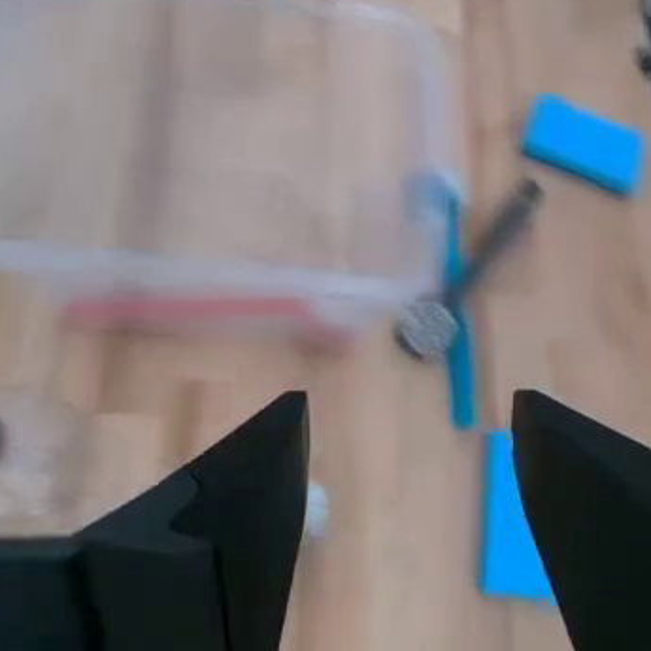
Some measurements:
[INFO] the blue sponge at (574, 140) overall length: 10 cm
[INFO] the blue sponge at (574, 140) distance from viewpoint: 53 cm
